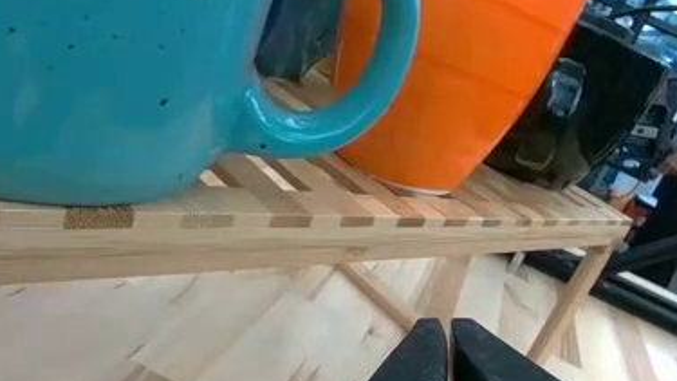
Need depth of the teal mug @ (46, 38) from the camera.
~11.1 centimeters
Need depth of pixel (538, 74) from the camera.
~22.7 centimeters
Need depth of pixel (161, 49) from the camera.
~12.2 centimeters
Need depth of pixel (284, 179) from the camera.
~19.8 centimeters
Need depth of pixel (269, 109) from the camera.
~16.3 centimeters
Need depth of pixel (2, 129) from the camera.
~11.6 centimeters
